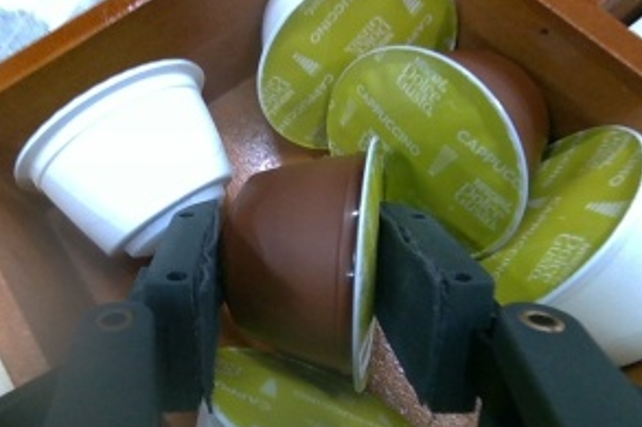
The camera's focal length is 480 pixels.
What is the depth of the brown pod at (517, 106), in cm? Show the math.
Real size ≈ 2.6 cm
Endpoints: (478, 50), (545, 146)
Size in pixels = √((545 − 478)² + (146 − 50)²) = 117 px
Distance from the camera = focal length × real size ÷ size in pixels = 480 × 2.6 ÷ 117 = 10.7 cm
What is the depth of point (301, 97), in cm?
12.4
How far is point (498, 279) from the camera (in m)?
0.091
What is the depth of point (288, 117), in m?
0.128
